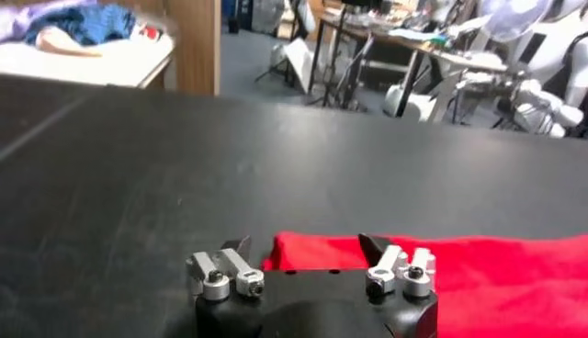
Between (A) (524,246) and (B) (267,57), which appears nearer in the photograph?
(A) (524,246)

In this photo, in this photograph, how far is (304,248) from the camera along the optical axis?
0.263 m

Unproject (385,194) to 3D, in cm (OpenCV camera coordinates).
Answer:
(11.2, 3.0, 37.2)

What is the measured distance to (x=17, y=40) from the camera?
613 mm

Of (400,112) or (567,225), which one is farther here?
(400,112)

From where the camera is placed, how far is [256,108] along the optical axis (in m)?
0.525

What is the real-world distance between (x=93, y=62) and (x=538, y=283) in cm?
76.3

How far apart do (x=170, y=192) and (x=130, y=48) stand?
0.521 meters

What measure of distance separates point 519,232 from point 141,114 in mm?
520

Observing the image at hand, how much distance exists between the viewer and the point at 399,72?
3752mm

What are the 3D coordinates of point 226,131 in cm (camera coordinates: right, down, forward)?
(-9.8, -5.5, 43.7)

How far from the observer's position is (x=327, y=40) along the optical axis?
3.612m

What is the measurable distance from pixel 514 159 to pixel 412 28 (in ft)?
8.863

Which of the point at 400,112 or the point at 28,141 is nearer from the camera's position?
the point at 28,141

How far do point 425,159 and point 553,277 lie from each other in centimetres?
22.6

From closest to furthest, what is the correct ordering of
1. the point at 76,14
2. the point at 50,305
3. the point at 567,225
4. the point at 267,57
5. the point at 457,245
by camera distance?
1. the point at 50,305
2. the point at 457,245
3. the point at 567,225
4. the point at 76,14
5. the point at 267,57

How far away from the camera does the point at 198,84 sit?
3.313ft

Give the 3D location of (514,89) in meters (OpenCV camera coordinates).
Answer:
(1.074, -0.393, 1.462)

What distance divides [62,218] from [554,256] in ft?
1.547

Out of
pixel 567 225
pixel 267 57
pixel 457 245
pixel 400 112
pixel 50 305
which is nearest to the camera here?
pixel 50 305

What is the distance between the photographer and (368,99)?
3371 millimetres

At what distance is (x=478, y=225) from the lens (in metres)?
0.350

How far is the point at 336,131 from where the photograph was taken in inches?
19.69
